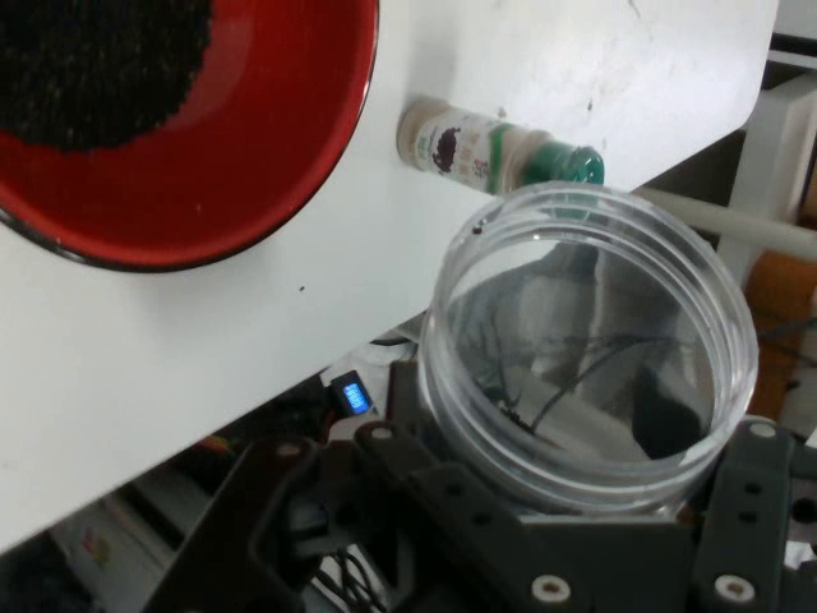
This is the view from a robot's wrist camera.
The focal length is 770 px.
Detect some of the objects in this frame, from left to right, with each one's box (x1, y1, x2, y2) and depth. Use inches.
- red bowl: [0, 0, 378, 271]; 11.6 in
- small digital display: [343, 383, 370, 415]; 32.3 in
- spice bottle: [397, 98, 604, 194]; 14.3 in

